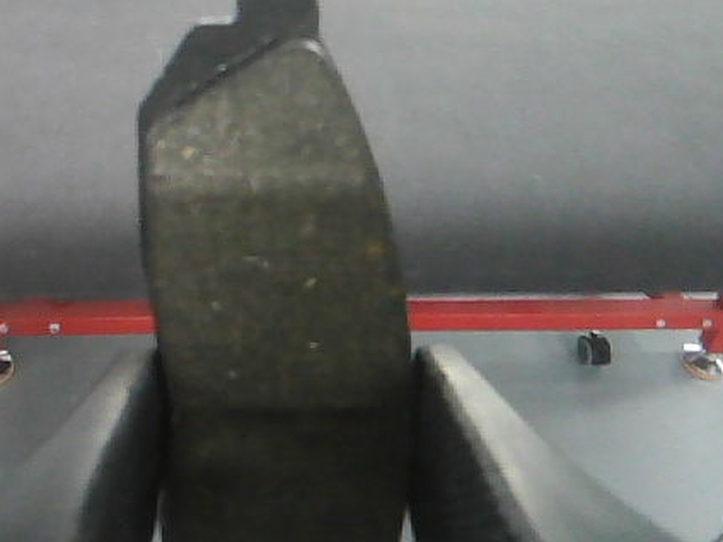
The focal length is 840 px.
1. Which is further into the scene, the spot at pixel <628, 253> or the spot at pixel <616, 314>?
The spot at pixel <616, 314>
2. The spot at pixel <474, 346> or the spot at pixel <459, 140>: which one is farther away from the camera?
The spot at pixel <474, 346>
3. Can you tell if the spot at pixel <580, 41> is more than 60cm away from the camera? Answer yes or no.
Yes
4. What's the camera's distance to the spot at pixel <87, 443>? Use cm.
About 9.1cm
